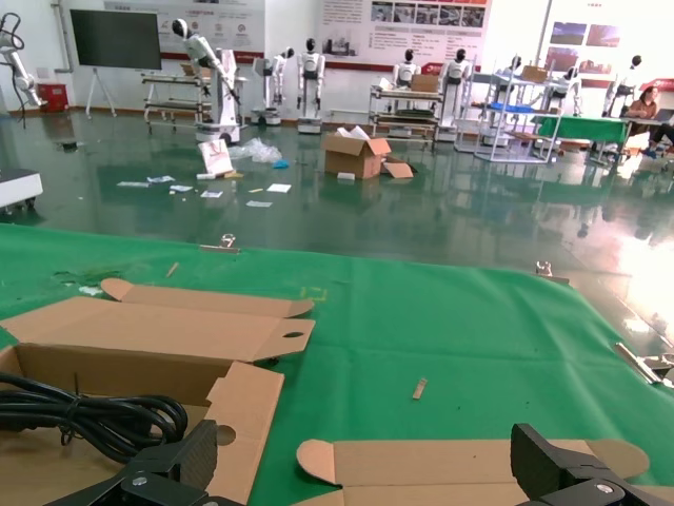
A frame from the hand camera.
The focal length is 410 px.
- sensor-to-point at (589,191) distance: 4.4 metres
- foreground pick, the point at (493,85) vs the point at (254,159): the point at (254,159)
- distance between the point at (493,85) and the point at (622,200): 2.3 metres
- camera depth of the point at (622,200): 4.2 metres
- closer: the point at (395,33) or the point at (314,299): the point at (314,299)
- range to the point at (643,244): 3.2 metres
